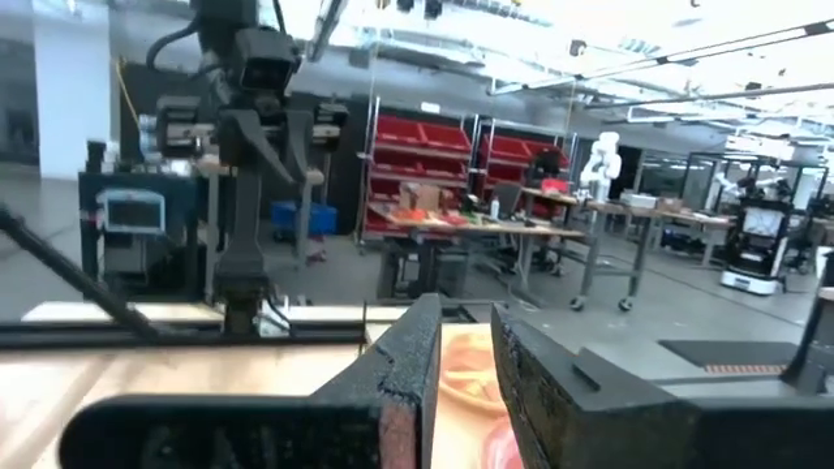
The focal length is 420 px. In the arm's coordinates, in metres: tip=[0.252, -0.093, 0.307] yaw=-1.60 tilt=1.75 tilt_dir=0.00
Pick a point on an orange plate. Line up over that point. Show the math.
Orange plate: pixel (467, 369)
Spot straight below the gripper: below the image
Offset right in the image ≈ 0.059 m
Offset up in the image ≈ 0.309 m
Image right, in the arm's axes = (cos(yaw), sin(yaw)) = (cos(-1.60), sin(-1.60)) = (-0.029, -1.000)
Image up, in the arm's axes = (-sin(yaw), cos(yaw)) = (1.000, -0.029)
Move = offset right × image right + offset up × image up = 0.059 × (-0.029, -1.000) + 0.309 × (1.000, -0.029) = (0.307, -0.068) m
New position = tip + move = (0.252, -0.093) + (0.307, -0.068) = (0.559, -0.161) m
Length of the move = √(0.307² + (-0.068)²) = 0.314 m
Lined up before the move (within 0.02 m)? 0.314 ≥ 0.02, so no
